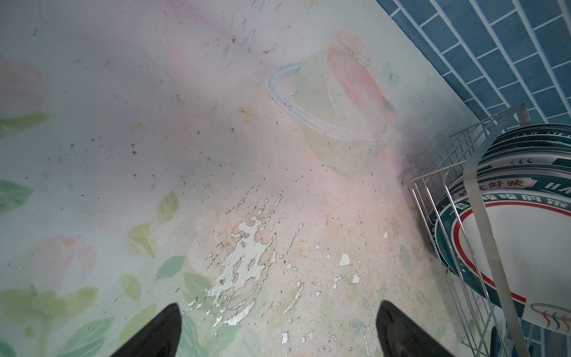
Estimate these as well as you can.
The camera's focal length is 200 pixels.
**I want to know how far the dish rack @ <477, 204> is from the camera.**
The dish rack @ <477, 204> is at a depth of 26.0 centimetres.

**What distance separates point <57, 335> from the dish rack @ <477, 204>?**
The segment joining point <57, 335> and the dish rack @ <477, 204> has a length of 45.2 centimetres.

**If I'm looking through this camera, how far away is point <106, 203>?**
The camera's distance to point <106, 203> comes out to 17.3 centimetres.

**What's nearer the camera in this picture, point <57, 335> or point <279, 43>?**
Depth-wise, of point <57, 335> and point <279, 43>, the nearer is point <57, 335>.

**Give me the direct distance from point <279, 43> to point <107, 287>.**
In the real scene, point <279, 43> and point <107, 287> are separated by 31.8 centimetres, point to point.

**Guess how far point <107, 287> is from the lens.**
The picture puts point <107, 287> at a depth of 16.9 centimetres.

